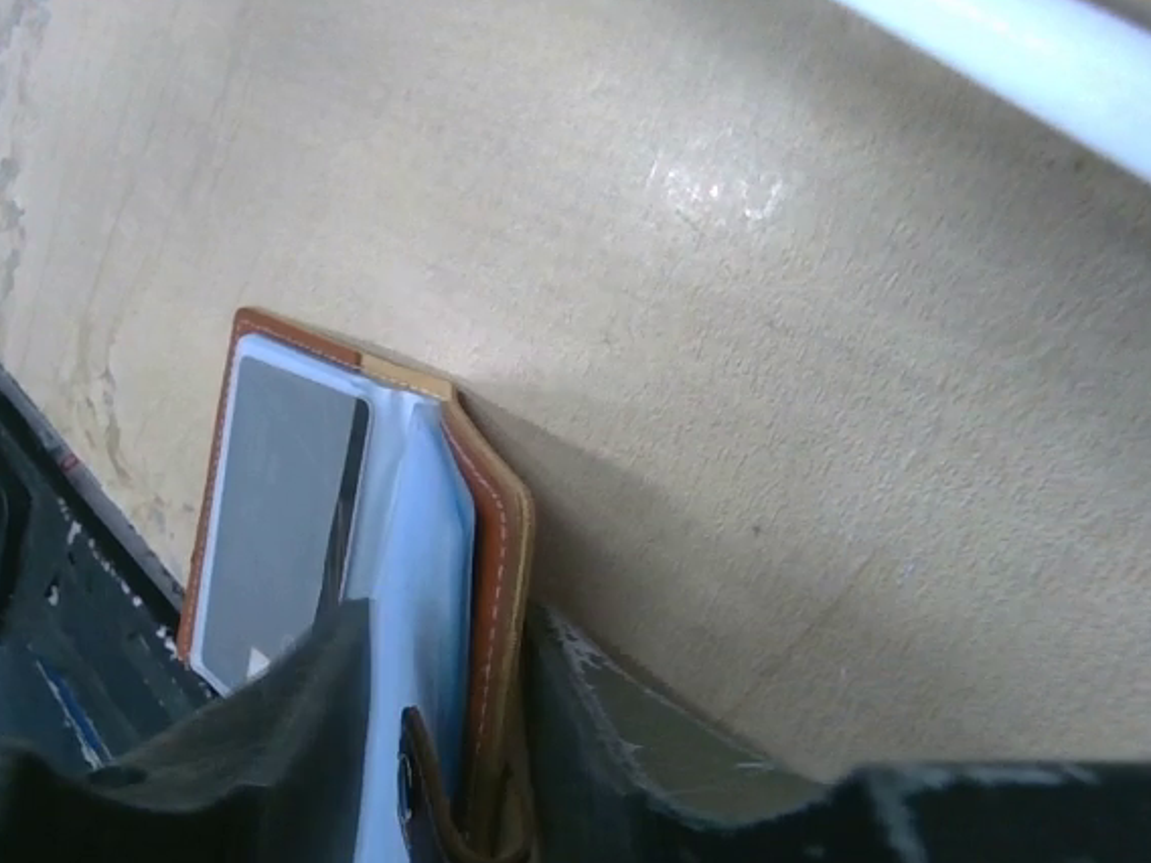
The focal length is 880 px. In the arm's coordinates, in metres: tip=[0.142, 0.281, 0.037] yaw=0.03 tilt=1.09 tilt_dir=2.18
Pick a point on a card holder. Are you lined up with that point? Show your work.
Card holder: at (469, 845)
Where the gripper would land if lowered vertically: (446, 627)
Offset right in the picture ≈ 0.020 m
Offset up in the picture ≈ -0.027 m
Picture right, in the arm's axes = (cos(yaw), sin(yaw)) = (cos(0.03), sin(0.03)) = (1.000, 0.030)
Picture up, in the arm's axes = (-sin(yaw), cos(yaw)) = (-0.030, 1.000)
Move = offset right × picture right + offset up × picture up = 0.020 × (1.000, 0.030) + (-0.027) × (-0.030, 1.000) = (0.021, -0.026) m
Goal = tip + move = (0.142, 0.281) + (0.021, -0.026) = (0.163, 0.255) m
Length of the move = √(0.021² + (-0.026)²) = 0.033 m
Lined up (within 0.02 m)? 0.033 ≥ 0.02, so no
